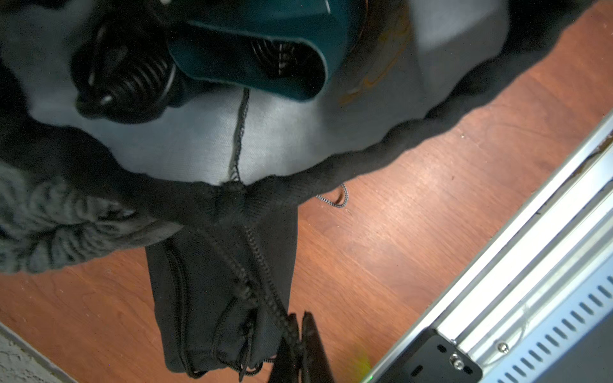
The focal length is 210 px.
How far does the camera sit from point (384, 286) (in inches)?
9.19

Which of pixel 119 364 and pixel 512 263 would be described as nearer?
pixel 512 263

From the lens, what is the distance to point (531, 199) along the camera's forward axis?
0.696 feet

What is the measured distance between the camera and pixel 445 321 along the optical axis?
0.23 meters

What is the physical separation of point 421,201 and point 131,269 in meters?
0.33

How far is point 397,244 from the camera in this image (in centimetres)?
22.7

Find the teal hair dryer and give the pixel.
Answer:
[258,49]

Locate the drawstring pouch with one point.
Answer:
(265, 142)

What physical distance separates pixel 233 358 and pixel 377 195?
0.19 m

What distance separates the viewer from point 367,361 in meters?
0.24

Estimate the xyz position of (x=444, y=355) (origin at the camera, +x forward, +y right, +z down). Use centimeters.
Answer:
(23.1, 15.4, 15.9)

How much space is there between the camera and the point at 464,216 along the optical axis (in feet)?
0.72

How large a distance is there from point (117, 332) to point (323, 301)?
260mm

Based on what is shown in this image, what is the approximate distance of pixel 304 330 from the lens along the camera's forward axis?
0.08 meters

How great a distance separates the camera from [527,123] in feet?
0.67

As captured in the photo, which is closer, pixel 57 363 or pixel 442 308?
pixel 442 308

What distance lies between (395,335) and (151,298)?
0.936 feet

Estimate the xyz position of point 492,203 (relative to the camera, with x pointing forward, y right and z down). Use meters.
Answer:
(0.216, 0.192, 0.006)
